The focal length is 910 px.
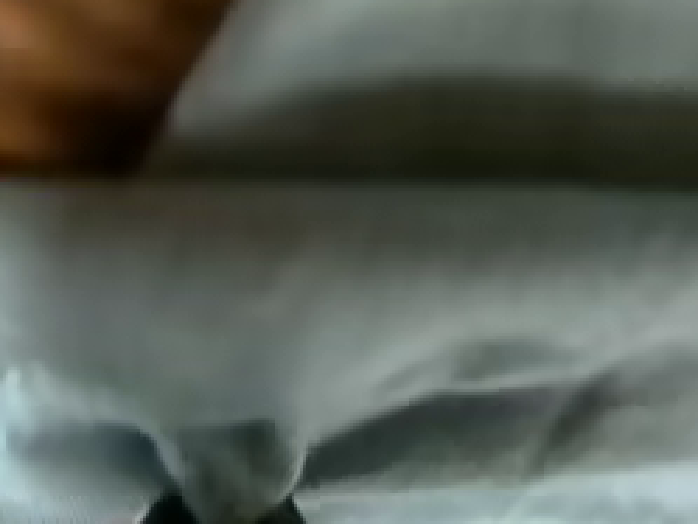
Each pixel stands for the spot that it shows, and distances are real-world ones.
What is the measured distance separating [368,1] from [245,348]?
0.034m

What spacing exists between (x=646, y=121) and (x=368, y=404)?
0.128 ft

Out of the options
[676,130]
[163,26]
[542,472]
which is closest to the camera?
[163,26]

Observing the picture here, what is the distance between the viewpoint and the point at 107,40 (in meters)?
0.062

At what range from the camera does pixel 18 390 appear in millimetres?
82

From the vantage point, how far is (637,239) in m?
0.089

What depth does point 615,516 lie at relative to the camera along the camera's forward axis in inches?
5.09

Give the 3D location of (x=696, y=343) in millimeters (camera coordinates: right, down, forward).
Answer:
(37, 8, 104)

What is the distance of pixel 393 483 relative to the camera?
110 millimetres

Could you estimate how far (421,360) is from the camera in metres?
0.094

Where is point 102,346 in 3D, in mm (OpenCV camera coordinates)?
(-22, 7, 80)

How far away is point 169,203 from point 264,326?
16 millimetres

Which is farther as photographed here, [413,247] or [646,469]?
[646,469]

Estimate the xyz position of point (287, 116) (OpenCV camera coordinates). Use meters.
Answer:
(-0.005, -0.012, 0.072)

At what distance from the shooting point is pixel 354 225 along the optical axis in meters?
0.079

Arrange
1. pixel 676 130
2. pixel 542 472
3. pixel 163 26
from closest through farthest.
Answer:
1. pixel 163 26
2. pixel 676 130
3. pixel 542 472

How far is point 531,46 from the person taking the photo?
74mm

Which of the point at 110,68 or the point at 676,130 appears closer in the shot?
the point at 110,68

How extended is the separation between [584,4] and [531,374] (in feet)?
0.140

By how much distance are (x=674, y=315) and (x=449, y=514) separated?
0.040m

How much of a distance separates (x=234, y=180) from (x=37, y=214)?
16 mm

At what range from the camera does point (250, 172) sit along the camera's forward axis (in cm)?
7.5

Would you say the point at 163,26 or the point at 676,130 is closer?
the point at 163,26
